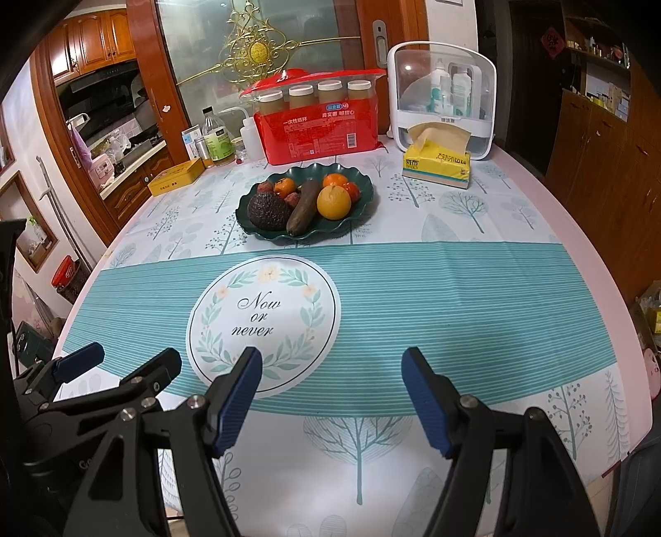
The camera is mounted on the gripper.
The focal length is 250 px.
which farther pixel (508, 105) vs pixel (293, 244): pixel (508, 105)
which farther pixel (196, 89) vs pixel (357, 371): pixel (196, 89)
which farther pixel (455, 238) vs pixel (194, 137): pixel (194, 137)
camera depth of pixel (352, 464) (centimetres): 17.9
